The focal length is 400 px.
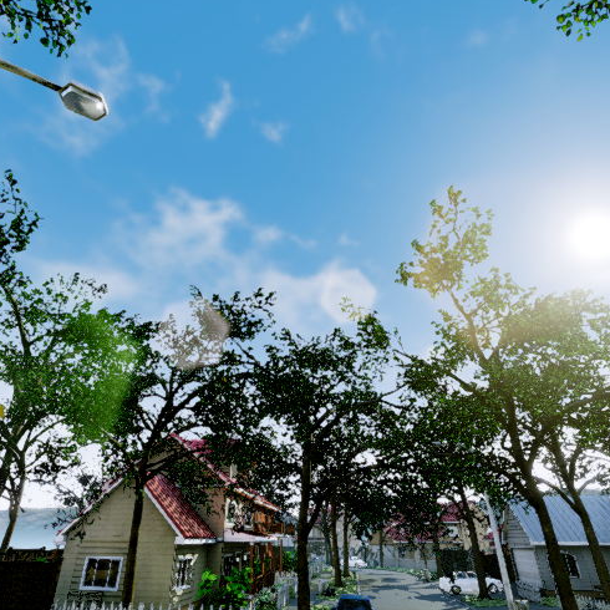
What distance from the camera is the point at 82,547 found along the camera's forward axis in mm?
19388

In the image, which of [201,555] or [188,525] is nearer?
[188,525]

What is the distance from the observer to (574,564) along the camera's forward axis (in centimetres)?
2927

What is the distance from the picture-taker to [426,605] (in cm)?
2539

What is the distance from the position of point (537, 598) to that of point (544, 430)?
15667 millimetres

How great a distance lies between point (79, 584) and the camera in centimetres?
1856

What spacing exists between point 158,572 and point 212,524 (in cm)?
552

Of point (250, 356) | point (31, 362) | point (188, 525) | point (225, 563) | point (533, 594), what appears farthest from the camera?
point (31, 362)

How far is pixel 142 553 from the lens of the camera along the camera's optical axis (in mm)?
19039

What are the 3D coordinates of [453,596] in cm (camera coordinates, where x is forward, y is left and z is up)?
(2995, -1088, -2181)

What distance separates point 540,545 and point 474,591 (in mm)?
6799

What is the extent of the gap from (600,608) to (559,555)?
5.17m

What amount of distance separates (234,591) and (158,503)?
6787 millimetres

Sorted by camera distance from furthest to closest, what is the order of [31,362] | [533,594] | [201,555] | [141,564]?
1. [31,362]
2. [533,594]
3. [201,555]
4. [141,564]

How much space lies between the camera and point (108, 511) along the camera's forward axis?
66.2 feet

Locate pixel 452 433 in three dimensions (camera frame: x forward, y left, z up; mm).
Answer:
(11338, -4045, -3633)

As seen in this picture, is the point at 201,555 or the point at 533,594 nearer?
the point at 201,555

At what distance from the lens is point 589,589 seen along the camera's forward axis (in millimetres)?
28444

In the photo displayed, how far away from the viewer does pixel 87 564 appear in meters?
19.0

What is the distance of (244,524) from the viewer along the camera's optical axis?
28468 mm

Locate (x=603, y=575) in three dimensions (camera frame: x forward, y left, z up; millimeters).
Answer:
(22390, -16016, -14759)

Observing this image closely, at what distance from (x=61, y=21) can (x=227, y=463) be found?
57.3 feet
